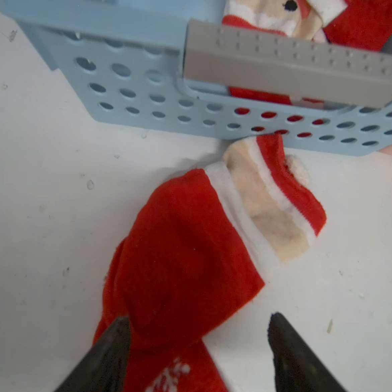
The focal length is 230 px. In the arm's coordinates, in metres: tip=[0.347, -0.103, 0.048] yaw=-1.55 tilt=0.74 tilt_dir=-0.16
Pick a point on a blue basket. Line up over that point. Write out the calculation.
Blue basket: at (154, 115)
Going straight down, the gripper lands at: (188, 310)
Error right in the picture ≈ -0.022 m
Error up in the picture ≈ 0.100 m
Picture right, in the arm's axes = (cos(yaw), sin(yaw)) = (cos(-1.55), sin(-1.55)) = (0.021, -1.000)
Picture up, in the arm's axes = (-sin(yaw), cos(yaw)) = (1.000, 0.021)
Move = error right · picture right + error up · picture up = -0.022 · (0.021, -1.000) + 0.100 · (1.000, 0.021) = (0.100, 0.024) m
Target = tip + move = (0.347, -0.103) + (0.100, 0.024) = (0.447, -0.079) m
Distance to move = √(0.100² + 0.024²) = 0.103 m
Lined up to begin with (within 0.02 m)? 0.103 ≥ 0.02, so no
